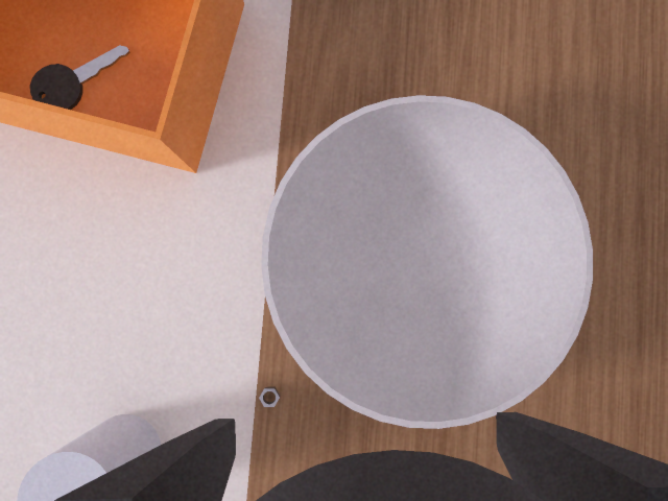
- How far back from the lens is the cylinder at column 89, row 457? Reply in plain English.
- Along the camera's viewing axis, the cylinder at column 89, row 457 is 209 mm out.
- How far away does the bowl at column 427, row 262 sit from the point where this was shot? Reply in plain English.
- In camera coordinates, the bowl at column 427, row 262 has a depth of 277 mm.
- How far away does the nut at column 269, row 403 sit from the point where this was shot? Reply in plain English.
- Along the camera's viewing axis, the nut at column 269, row 403 is 270 mm out.
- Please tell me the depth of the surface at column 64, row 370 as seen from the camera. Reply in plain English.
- The camera is separated from the surface at column 64, row 370 by 272 mm.
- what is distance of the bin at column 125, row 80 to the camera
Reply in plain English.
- From the viewpoint of this photo, the bin at column 125, row 80 is 282 mm away.
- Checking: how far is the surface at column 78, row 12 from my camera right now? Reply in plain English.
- The surface at column 78, row 12 is at a depth of 285 mm.
